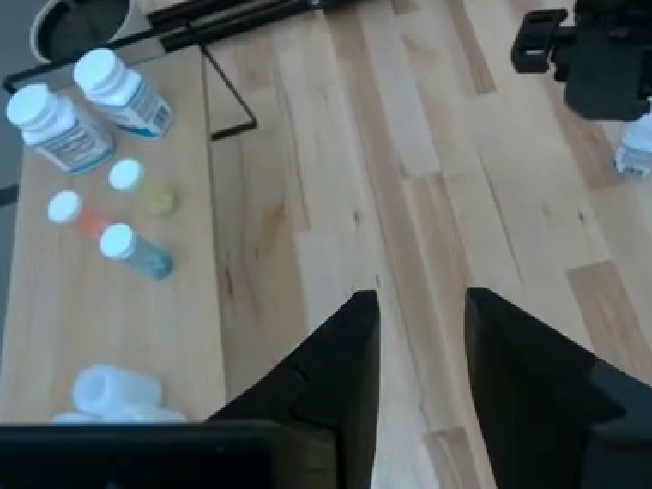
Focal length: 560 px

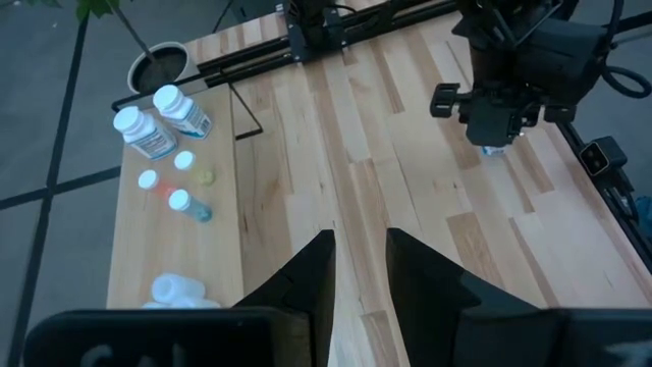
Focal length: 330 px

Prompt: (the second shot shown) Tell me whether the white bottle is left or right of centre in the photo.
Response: left

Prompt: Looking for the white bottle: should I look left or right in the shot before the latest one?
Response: left

